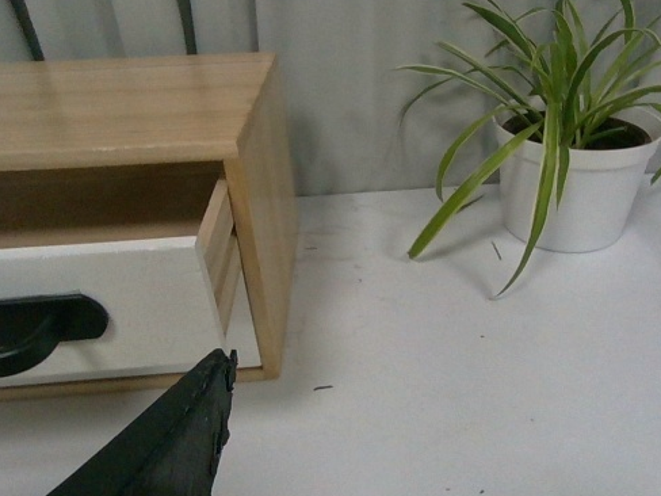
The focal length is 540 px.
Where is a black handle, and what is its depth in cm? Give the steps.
Position in the image: (0, 338)
Edges: (25, 298), (31, 366)
Apparent span = sqrt((31 - 25)**2 + (366 - 298)**2) = 68 px
True span ~ 3.4 cm
Distance = focal length * true span / apparent span = 540 * 3.4 / 68 = 27.0 cm
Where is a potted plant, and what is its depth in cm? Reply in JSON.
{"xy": [579, 98], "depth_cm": 57.0}
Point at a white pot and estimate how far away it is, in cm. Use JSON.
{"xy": [588, 222], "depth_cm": 57.5}
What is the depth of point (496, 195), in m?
0.72
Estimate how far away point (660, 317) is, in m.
0.51
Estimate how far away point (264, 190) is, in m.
0.43
